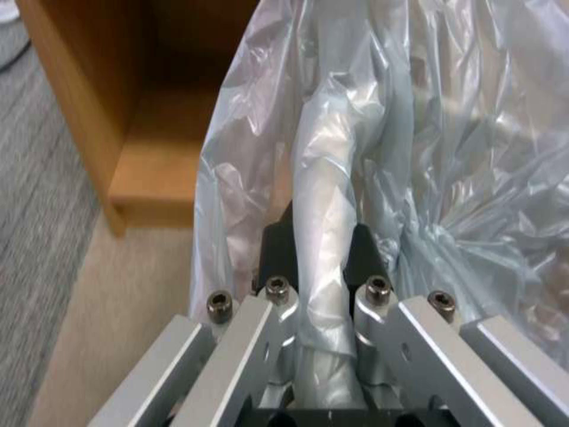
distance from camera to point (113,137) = 38.2 centimetres.
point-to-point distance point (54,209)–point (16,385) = 19.1 centimetres.
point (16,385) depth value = 32.0 centimetres.
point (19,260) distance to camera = 38.7 centimetres.
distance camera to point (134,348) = 35.2 centimetres.
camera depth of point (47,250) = 40.0 centimetres.
